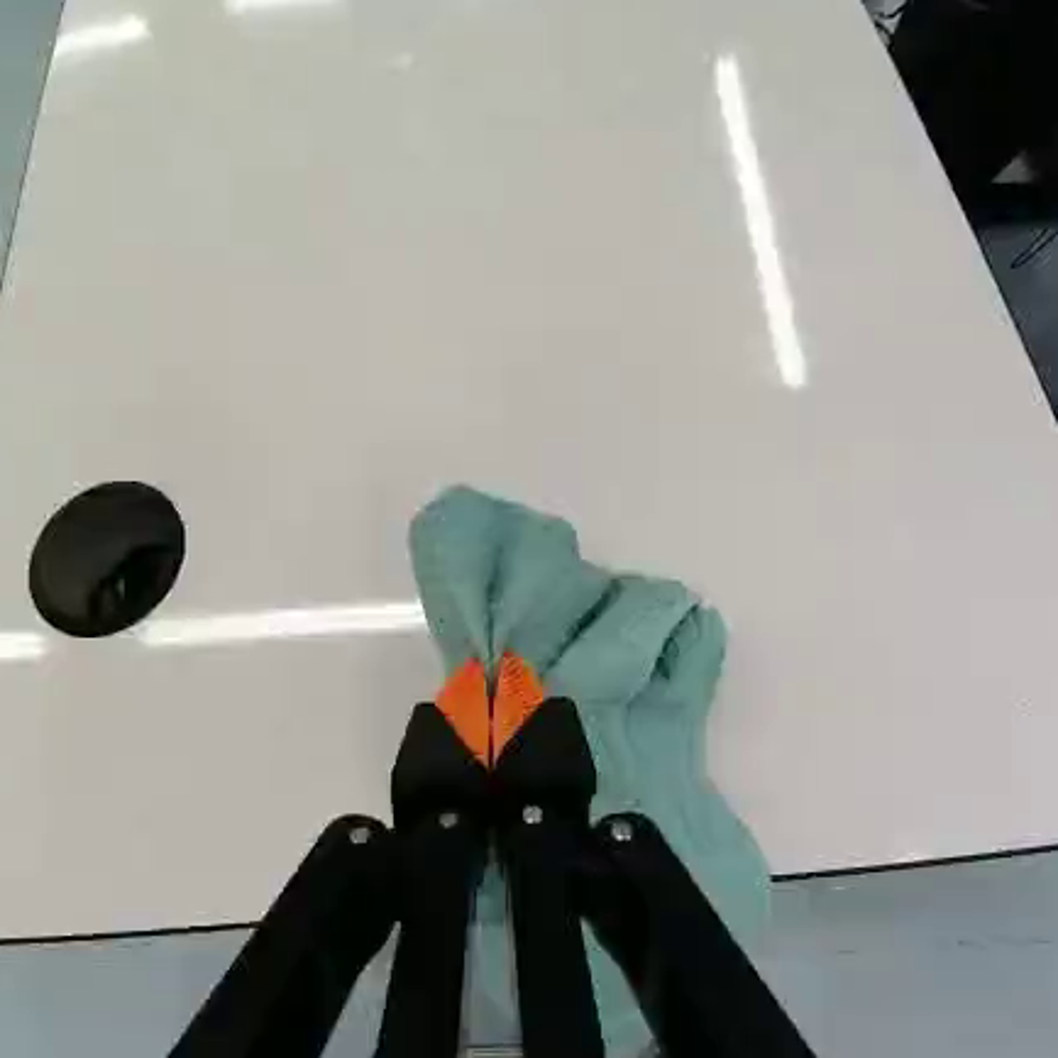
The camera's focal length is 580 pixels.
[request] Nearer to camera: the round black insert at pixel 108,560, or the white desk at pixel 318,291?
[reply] the round black insert
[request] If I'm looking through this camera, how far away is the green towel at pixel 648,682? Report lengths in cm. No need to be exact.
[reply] 23 cm
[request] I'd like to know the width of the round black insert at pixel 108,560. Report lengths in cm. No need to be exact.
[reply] 8 cm
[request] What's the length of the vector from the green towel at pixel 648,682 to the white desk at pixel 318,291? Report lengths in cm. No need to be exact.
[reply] 29 cm
